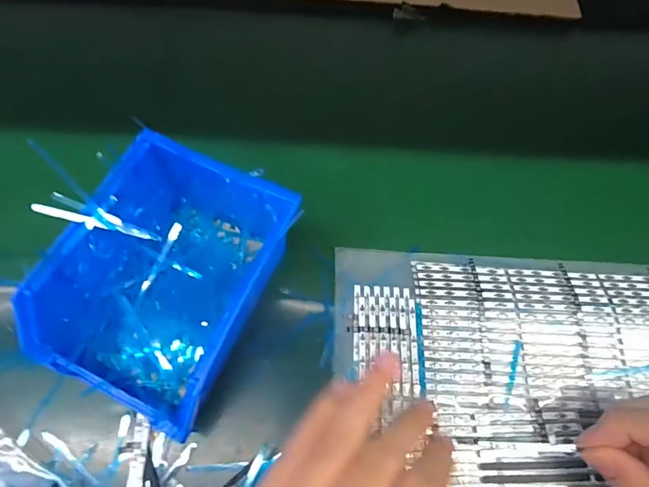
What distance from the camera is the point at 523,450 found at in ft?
0.86

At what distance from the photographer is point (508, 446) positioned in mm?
261

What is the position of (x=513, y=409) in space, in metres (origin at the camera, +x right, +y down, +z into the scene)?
(0.114, 0.100, 0.271)

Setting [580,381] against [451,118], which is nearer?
[580,381]

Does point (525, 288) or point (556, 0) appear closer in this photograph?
point (525, 288)

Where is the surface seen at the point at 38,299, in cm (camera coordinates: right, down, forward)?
(-15.0, 2.9, 21.7)

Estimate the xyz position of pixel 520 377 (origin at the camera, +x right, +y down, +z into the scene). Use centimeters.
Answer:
(12.1, 8.3, 27.8)

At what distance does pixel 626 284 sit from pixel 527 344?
0.284 ft

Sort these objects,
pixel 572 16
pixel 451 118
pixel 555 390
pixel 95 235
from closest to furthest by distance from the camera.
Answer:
pixel 95 235, pixel 555 390, pixel 572 16, pixel 451 118

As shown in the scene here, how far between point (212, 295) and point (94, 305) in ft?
0.22

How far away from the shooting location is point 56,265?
0.731ft

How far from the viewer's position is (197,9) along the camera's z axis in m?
0.42

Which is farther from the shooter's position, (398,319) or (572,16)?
(572,16)

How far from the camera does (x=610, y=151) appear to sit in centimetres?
49.8

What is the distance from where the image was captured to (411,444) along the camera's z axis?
0.659 ft

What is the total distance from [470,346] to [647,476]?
10.0cm

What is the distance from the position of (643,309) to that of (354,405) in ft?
0.71

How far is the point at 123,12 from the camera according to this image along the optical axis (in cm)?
45.7

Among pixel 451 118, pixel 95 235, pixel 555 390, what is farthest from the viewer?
pixel 451 118

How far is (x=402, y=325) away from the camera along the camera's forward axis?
0.28 meters

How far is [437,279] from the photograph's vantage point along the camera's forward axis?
0.30 metres

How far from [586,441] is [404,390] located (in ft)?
0.31

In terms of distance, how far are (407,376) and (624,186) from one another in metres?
0.39
